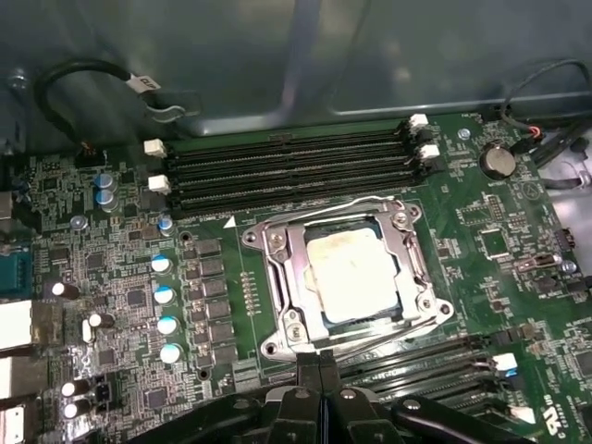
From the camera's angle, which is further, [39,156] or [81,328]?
[39,156]

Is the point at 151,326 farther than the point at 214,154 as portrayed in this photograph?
No

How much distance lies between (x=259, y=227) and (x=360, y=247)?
0.053 m

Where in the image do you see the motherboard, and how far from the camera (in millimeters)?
(121, 278), 174 millimeters

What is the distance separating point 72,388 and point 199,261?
0.240 feet

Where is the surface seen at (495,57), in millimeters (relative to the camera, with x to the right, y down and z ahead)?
(109, -91, 197)

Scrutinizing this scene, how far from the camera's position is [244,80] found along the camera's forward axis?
177 mm

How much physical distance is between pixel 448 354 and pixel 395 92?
144 millimetres

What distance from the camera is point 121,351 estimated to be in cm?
16.4

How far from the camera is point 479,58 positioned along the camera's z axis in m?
0.195

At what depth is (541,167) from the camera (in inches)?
10.14

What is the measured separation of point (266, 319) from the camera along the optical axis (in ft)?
0.588

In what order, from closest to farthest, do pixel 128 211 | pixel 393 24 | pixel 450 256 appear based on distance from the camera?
pixel 393 24, pixel 128 211, pixel 450 256

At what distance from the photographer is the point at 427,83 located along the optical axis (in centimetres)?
20.7

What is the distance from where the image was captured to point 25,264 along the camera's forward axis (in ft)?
0.547

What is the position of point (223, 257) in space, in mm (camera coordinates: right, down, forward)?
(-36, 16, 185)

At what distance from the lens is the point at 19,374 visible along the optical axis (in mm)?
137

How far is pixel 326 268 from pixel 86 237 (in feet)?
0.389
